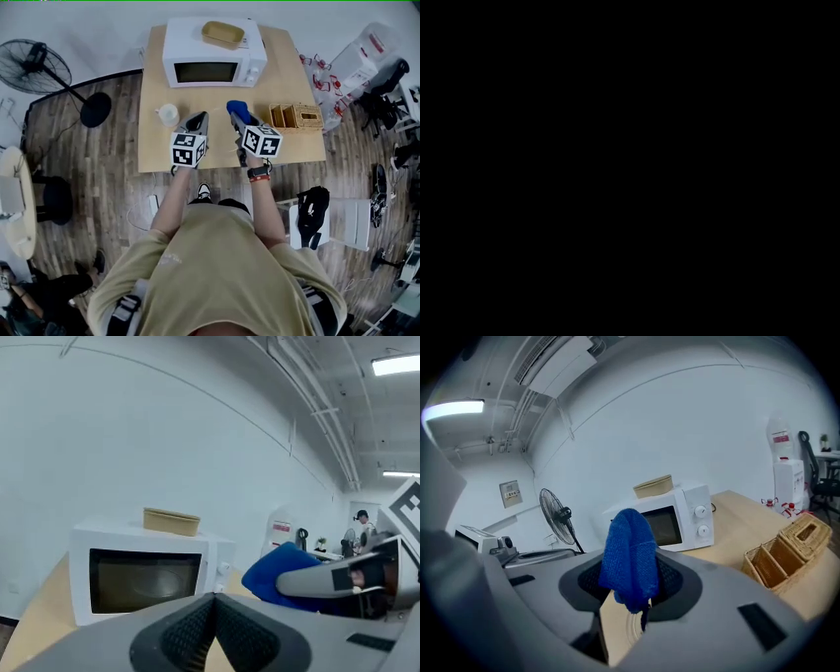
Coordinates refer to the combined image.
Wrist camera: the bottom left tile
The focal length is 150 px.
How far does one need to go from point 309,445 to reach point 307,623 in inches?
121.47

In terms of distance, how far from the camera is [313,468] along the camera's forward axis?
2401 mm

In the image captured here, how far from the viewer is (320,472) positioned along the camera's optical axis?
2620 millimetres

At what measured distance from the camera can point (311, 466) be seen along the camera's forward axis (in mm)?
2351

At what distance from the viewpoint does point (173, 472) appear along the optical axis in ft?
3.568

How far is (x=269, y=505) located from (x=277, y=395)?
1.614 metres

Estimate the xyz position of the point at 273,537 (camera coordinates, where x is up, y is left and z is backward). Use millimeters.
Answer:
(-387, -753, -1661)

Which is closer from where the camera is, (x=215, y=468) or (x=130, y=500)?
(x=130, y=500)

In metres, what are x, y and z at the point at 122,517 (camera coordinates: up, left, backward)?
(-0.080, 0.572, -0.902)

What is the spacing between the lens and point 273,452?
5.703 ft

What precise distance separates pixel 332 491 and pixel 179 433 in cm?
385.6

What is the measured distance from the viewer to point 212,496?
1286 mm

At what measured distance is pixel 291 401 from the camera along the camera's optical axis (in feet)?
6.632

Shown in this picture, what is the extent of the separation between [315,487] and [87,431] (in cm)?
327.3

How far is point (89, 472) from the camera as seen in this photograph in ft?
2.561

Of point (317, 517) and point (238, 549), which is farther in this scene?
point (317, 517)

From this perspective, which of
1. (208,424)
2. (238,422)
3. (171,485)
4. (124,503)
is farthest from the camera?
(238,422)
